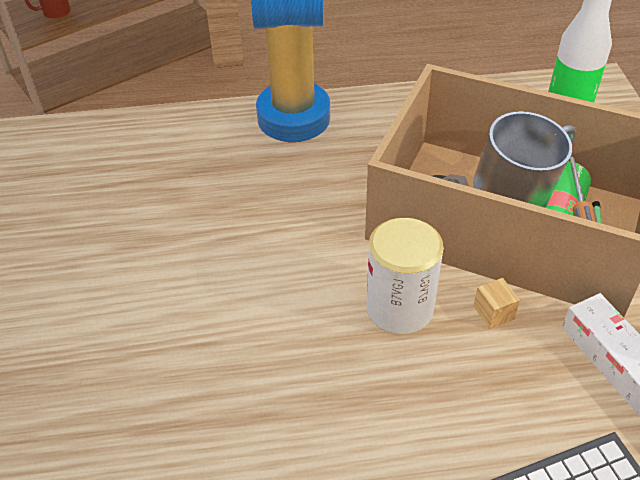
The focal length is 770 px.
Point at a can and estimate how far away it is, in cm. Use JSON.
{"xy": [403, 275], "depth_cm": 75.1}
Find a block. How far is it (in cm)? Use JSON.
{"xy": [496, 303], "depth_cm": 81.0}
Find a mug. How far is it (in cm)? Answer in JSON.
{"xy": [526, 149], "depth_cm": 89.8}
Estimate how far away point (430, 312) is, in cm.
81.9
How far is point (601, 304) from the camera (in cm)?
80.4
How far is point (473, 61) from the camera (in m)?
2.245
